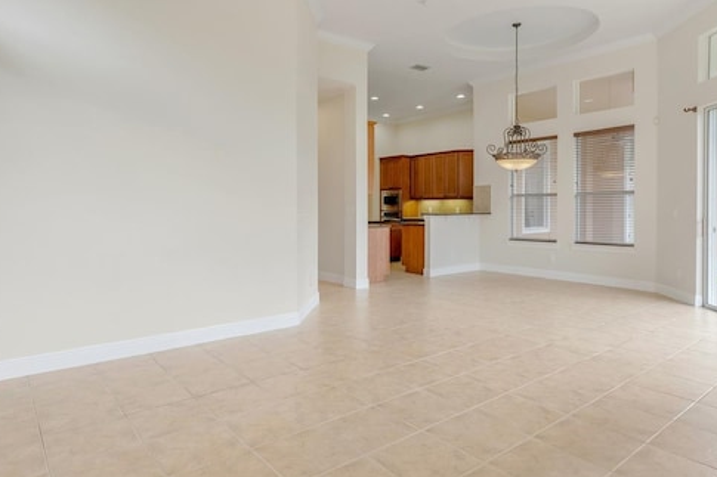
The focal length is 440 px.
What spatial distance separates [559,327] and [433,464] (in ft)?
9.62

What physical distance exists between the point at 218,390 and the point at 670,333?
4.15 m

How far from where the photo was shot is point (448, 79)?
318 inches

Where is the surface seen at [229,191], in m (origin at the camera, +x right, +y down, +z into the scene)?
(-1.18, -0.44, 4.02)

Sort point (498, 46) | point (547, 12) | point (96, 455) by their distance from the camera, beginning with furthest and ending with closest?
1. point (498, 46)
2. point (547, 12)
3. point (96, 455)

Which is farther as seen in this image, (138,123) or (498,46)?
(498,46)

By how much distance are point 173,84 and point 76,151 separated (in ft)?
3.06

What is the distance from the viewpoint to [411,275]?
8120 millimetres

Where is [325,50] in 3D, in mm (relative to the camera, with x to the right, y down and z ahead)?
(-446, -2554, 5872)

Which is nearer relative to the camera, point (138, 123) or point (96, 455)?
point (96, 455)

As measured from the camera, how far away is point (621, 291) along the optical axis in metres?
6.37

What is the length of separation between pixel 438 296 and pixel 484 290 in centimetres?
85

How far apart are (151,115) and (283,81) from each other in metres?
1.31

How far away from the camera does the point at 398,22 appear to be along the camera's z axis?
5.47m

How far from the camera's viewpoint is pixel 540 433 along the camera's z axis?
2404 mm

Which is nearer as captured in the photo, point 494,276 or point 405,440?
point 405,440

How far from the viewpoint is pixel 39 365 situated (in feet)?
10.5

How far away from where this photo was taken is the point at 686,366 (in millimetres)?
3394

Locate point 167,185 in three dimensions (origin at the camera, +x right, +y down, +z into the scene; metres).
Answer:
(-1.60, -0.45, 3.67)

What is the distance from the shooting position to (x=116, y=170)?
11.3 ft

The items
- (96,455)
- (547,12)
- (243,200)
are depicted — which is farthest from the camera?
(547,12)

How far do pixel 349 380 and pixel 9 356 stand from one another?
238 cm

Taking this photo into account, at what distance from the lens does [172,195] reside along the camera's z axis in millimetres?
3701
